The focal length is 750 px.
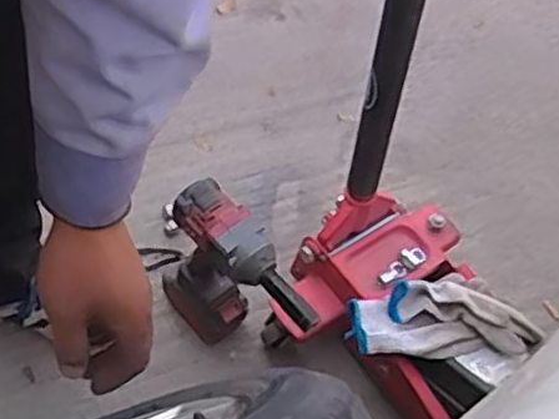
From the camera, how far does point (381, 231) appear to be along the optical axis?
113.3 centimetres

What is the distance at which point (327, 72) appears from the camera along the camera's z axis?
149.2 cm

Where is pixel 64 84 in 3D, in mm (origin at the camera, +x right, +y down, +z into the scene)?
(-126, -74, 426)

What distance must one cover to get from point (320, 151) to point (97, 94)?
0.977 meters

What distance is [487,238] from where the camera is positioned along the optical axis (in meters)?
1.355

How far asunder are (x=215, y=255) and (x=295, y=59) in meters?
0.681

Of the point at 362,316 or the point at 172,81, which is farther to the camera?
the point at 362,316

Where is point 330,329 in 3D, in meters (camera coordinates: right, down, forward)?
(0.070, 0.177, 1.153)

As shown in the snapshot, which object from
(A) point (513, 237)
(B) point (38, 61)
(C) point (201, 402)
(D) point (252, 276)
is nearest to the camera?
(B) point (38, 61)

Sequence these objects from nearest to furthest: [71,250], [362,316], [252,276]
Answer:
[71,250] < [252,276] < [362,316]

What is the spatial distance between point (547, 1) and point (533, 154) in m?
0.459

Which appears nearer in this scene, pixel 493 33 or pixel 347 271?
pixel 347 271

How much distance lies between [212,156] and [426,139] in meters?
0.387

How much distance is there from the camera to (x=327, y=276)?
1106mm

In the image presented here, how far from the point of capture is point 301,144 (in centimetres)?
139.4

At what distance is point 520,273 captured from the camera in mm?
1336

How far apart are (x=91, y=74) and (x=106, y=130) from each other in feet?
0.130

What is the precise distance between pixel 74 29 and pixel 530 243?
1.094 meters

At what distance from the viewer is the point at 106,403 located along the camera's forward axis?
104.5 centimetres

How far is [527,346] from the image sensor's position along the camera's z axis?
102.0 centimetres

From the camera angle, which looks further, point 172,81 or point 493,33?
point 493,33

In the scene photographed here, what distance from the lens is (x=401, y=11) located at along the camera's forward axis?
848mm

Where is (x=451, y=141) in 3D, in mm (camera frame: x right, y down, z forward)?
(302, -125, 1431)
